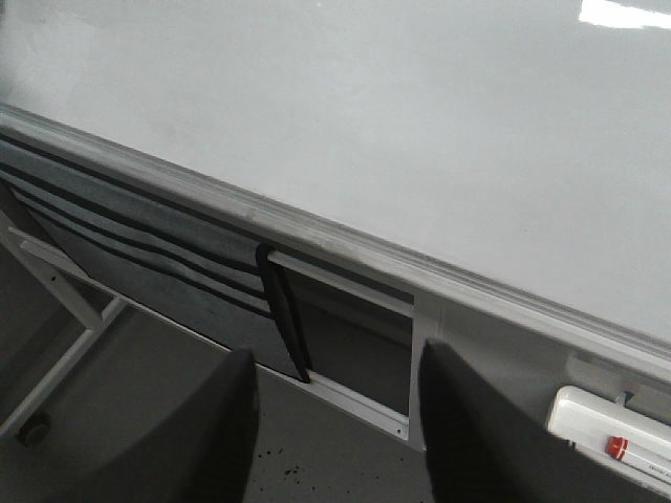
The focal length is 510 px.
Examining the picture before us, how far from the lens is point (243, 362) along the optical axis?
0.332ft

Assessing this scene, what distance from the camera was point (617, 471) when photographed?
1.128 feet

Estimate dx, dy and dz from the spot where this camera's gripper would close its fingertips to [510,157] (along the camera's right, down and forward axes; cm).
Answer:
(7.9, -7.1, 12.4)

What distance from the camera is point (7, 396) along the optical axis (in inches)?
43.29

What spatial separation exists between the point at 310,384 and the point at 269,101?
44.9cm

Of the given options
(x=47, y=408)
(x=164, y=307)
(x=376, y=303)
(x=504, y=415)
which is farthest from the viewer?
(x=47, y=408)

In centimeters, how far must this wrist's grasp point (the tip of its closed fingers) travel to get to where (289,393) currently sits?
102.9

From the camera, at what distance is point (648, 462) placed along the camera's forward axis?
0.342 metres

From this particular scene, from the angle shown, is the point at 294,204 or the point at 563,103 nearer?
the point at 563,103

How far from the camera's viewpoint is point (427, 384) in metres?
0.107

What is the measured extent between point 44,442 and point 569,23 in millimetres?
1230

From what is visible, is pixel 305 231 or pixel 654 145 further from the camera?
pixel 305 231

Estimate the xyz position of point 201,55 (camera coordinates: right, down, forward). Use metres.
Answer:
(-0.081, -0.109, 0.304)

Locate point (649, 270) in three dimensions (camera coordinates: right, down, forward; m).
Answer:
(0.138, 0.014, 0.230)

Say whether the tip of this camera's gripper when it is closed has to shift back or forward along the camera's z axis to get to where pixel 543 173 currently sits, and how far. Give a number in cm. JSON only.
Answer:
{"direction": "forward", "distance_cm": 12.0}

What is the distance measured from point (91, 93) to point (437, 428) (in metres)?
0.345

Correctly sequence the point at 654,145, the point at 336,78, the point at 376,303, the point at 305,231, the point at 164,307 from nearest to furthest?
1. the point at 654,145
2. the point at 336,78
3. the point at 305,231
4. the point at 376,303
5. the point at 164,307

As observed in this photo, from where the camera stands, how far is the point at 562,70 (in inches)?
8.68

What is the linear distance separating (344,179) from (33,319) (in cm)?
102.6

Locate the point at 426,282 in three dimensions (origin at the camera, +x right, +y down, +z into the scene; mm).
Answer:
(47, 23, 278)

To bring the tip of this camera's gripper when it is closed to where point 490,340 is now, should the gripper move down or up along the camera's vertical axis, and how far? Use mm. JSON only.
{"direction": "down", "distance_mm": 39}

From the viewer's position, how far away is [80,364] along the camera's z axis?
3.800 ft

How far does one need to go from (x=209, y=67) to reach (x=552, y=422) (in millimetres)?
326

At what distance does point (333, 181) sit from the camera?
0.290m

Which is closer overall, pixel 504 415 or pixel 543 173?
pixel 504 415

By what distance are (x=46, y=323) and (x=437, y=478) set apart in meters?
1.200

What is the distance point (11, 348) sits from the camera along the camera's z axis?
106.6 centimetres
